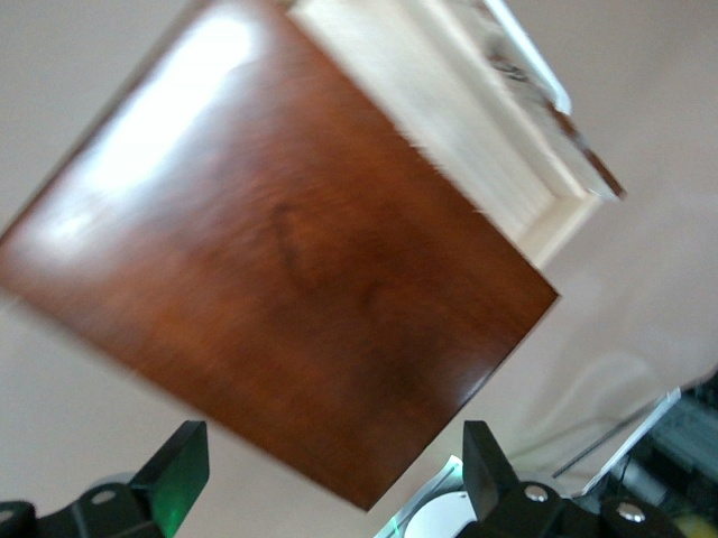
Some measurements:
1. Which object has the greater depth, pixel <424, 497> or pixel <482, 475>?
Pixel <424, 497>.
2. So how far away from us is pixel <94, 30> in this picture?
0.424m.
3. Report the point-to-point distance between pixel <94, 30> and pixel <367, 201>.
0.344m.
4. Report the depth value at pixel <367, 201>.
0.314m.
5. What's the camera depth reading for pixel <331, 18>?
0.375m.
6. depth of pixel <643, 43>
0.554m.
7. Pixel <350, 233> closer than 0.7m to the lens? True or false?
True.
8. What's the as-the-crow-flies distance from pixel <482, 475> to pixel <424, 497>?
0.603m.
